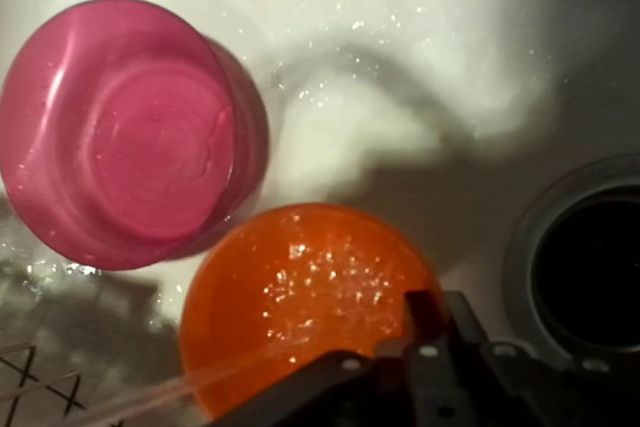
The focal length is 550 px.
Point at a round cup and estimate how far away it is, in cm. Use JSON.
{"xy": [133, 142], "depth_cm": 29.2}
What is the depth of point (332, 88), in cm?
27.1
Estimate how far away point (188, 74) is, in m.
0.283
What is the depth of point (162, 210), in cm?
29.2
